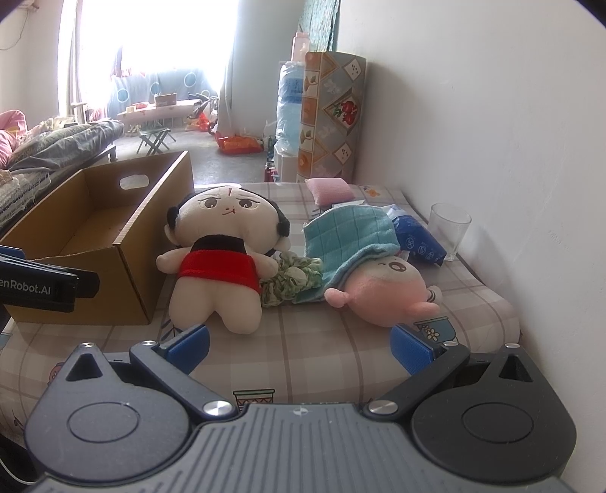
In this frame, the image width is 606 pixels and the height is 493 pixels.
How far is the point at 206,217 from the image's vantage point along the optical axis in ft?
1.065

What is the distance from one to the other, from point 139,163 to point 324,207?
0.416m

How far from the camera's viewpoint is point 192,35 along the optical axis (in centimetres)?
265.0

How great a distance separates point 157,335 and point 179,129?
11.822 feet

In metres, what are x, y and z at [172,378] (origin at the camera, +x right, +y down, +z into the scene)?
(-0.034, 0.032, 0.065)

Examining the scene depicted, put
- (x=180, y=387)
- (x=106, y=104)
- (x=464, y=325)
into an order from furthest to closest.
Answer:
(x=106, y=104) > (x=464, y=325) > (x=180, y=387)

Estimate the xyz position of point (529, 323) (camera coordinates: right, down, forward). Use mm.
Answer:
(337, 94, 314)

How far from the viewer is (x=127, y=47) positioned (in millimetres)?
2395

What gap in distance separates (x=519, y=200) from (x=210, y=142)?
2.850 meters

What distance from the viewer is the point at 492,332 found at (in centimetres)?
29.9

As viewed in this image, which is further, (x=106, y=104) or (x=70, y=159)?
(x=106, y=104)

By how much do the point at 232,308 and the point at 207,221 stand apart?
0.108 meters

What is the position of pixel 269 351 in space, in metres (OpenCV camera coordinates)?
(-0.033, 0.093, 0.279)

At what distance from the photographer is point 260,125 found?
2420mm

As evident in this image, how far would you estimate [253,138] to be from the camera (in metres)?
2.420

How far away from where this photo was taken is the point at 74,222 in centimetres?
45.8

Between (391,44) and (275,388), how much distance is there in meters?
0.891

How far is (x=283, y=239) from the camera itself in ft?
1.232

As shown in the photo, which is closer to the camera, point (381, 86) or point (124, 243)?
point (124, 243)

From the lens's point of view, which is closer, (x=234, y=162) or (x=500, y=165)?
(x=500, y=165)

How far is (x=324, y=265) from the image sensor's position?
381 mm

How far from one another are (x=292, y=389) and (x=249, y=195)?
0.246 m

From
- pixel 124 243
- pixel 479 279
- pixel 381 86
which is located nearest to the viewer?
pixel 124 243
